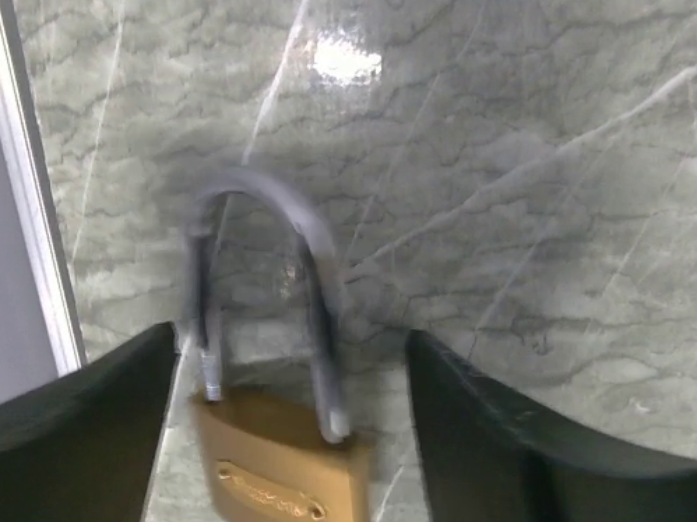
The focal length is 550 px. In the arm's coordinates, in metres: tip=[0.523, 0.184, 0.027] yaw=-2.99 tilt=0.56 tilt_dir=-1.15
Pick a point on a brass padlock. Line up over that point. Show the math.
Brass padlock: at (285, 464)
Spot straight below the gripper: (298, 327)
Gap right in the image ≈ 0.001 m
Gap up in the image ≈ -0.032 m
Image right, in the arm's axes = (cos(yaw), sin(yaw)) = (cos(-2.99), sin(-2.99)) = (-0.989, -0.151)
Image up, in the arm's axes = (-sin(yaw), cos(yaw)) = (0.151, -0.989)
Move = gap right × image right + gap up × image up = 0.001 × (-0.989, -0.151) + (-0.032) × (0.151, -0.989) = (-0.006, 0.031) m
Target = tip + move = (0.523, 0.184) + (-0.006, 0.031) = (0.517, 0.215) m
Distance to move = √((-0.006)² + 0.031²) = 0.032 m
Lined up to begin with (within 0.02 m)? 0.032 ≥ 0.02, so no
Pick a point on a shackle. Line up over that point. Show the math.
Shackle: at (289, 205)
Spot straight below the gripper: (298, 327)
Gap right in the image ≈ -0.002 m
Gap up in the image ≈ 0.036 m
Image right, in the arm's axes = (cos(yaw), sin(yaw)) = (cos(-2.99), sin(-2.99)) = (-0.989, -0.151)
Image up, in the arm's axes = (-sin(yaw), cos(yaw)) = (0.151, -0.989)
Move = gap right × image right + gap up × image up = -0.002 × (-0.989, -0.151) + 0.036 × (0.151, -0.989) = (0.007, -0.035) m
Target = tip + move = (0.523, 0.184) + (0.007, -0.035) = (0.530, 0.149) m
Distance to move = √(0.007² + (-0.035)²) = 0.036 m
Lined up to begin with (within 0.02 m)? 0.036 ≥ 0.02, so no
